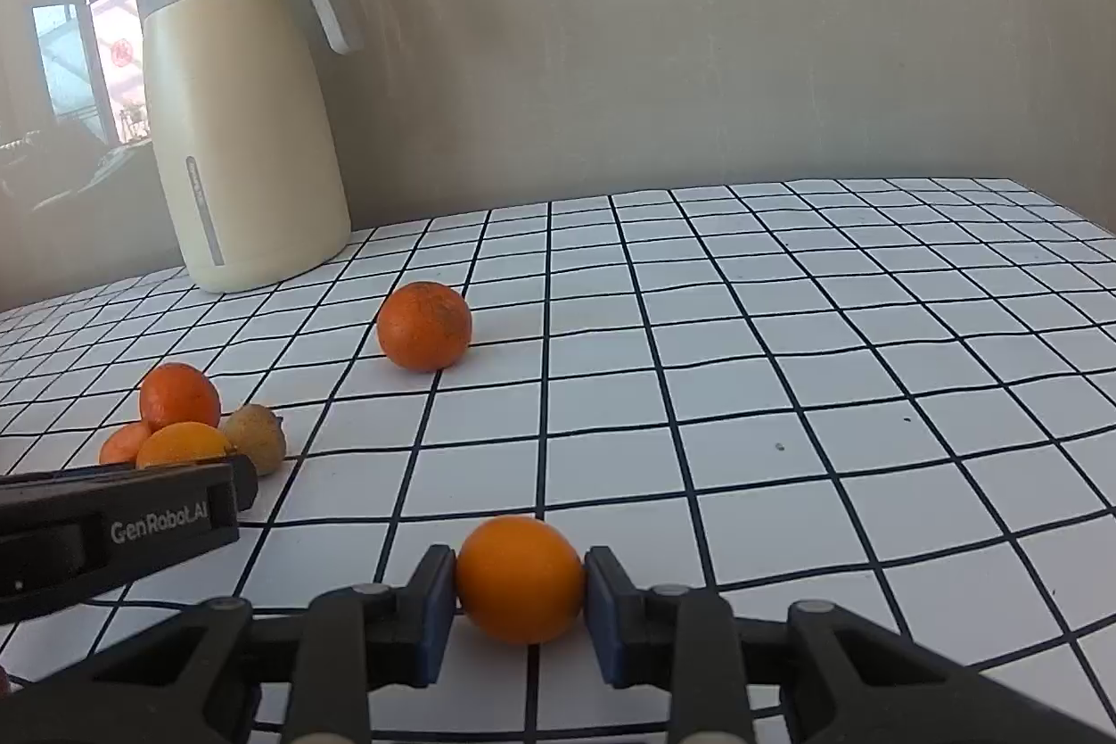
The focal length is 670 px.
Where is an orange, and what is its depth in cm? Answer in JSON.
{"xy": [519, 573], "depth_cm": 13.1}
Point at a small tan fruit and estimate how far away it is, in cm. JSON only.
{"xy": [257, 432], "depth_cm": 22.9}
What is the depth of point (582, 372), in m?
0.271
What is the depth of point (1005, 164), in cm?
46.5
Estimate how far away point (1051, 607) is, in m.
0.129
